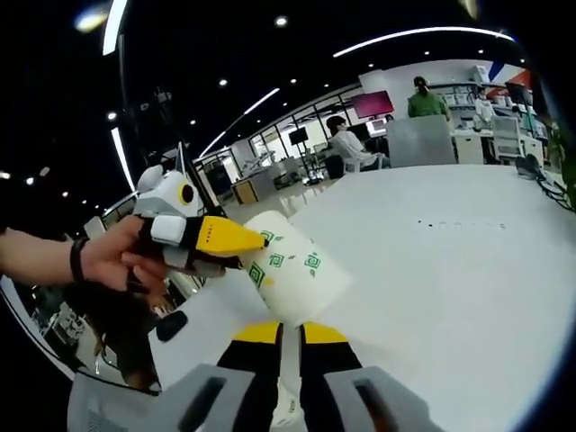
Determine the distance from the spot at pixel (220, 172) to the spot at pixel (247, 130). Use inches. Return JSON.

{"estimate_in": 65.7}

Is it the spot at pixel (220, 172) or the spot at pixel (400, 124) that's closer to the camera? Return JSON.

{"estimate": "spot at pixel (400, 124)"}

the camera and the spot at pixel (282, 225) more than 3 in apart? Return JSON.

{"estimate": true}

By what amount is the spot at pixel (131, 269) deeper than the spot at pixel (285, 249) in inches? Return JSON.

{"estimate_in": 1.0}

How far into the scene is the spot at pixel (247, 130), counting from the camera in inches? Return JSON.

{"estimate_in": 219.6}

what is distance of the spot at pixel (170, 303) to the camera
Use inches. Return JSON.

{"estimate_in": 61.3}

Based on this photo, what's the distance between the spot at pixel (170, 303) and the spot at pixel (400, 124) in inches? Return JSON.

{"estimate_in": 97.7}

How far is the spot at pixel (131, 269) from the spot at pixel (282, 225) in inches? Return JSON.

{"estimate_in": 7.1}

